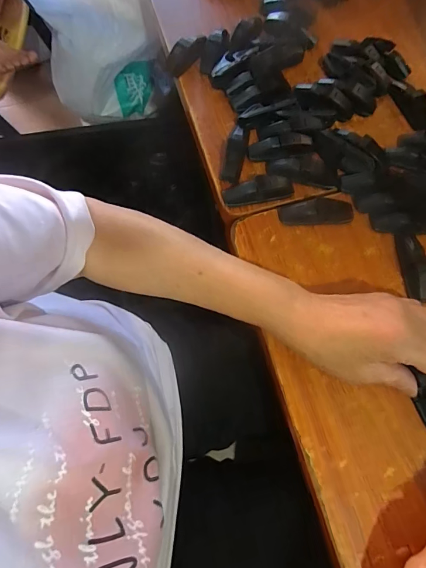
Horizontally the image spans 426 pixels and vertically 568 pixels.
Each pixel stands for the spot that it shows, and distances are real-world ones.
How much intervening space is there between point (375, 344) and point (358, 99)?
298 millimetres

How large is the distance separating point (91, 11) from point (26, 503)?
0.721 m

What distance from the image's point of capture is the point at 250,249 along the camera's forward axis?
35.9cm

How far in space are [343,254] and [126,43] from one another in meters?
0.560

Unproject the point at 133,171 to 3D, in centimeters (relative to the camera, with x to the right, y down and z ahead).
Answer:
(-16.9, -25.0, 80.0)

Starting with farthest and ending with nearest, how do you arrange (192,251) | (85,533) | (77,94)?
(77,94)
(192,251)
(85,533)

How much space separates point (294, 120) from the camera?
384 millimetres

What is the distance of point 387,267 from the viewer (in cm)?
35.3

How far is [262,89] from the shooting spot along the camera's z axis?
0.398 metres

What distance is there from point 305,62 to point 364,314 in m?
0.336

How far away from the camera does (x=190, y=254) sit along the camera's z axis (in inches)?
12.34

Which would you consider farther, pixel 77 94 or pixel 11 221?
pixel 77 94

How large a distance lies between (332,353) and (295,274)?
0.320 feet

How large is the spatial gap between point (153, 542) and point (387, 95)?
1.642ft

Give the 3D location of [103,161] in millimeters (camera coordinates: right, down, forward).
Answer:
(-229, -264, 781)

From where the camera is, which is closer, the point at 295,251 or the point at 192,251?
the point at 192,251

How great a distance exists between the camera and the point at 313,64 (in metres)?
0.434

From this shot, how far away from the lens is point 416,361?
0.873 feet

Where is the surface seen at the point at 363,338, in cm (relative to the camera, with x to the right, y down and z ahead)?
(11.5, 4.0, 27.1)

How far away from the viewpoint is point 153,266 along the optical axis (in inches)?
12.51

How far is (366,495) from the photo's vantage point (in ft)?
0.980

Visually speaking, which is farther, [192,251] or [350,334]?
[192,251]

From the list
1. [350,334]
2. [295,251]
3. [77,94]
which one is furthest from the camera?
[77,94]
